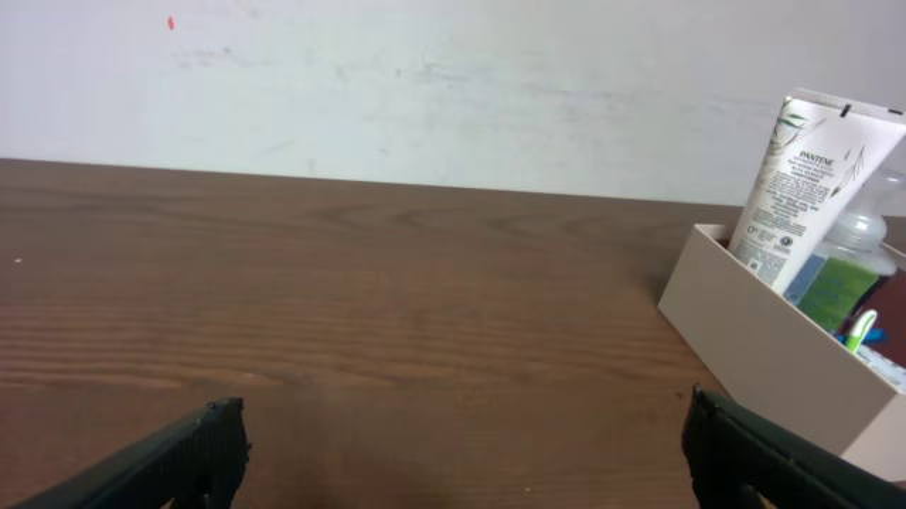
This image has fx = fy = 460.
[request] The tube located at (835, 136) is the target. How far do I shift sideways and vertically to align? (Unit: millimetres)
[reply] 263 to the right, then 8 up
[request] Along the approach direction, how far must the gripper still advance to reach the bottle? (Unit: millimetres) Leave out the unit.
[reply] 252
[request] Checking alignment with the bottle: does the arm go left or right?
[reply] right
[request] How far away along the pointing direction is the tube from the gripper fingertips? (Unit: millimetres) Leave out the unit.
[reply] 250
